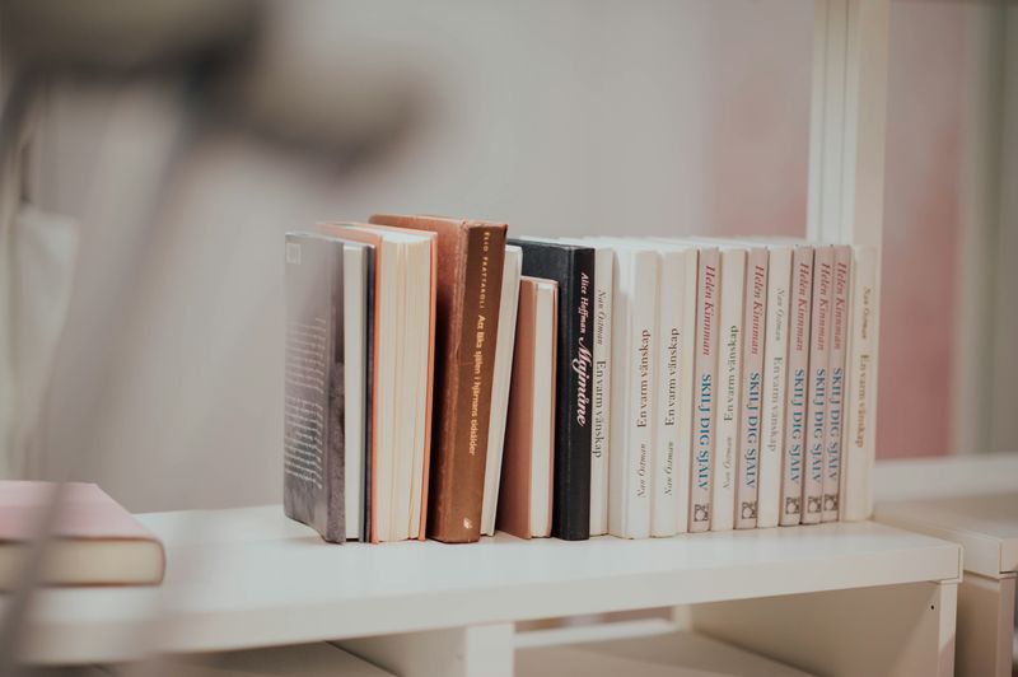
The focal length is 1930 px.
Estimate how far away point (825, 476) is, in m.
1.494
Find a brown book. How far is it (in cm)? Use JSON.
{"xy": [462, 367], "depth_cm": 134.1}
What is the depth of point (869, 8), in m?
1.534
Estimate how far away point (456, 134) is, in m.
0.621
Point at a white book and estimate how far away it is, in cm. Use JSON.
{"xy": [631, 392], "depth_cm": 138.9}
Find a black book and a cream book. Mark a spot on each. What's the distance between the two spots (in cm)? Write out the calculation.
Black book: pixel (326, 383), depth ≈ 132.9 cm
Cream book: pixel (400, 377), depth ≈ 133.5 cm
Offset across the image ≈ 5.1 cm
Depth offset = 133.5 - 132.9 = 0.6 cm
Distance = sqrt(offset across the image^2 + depth offset^2) = sqrt(5.1^2 + 0.6^2) = 5.1 cm
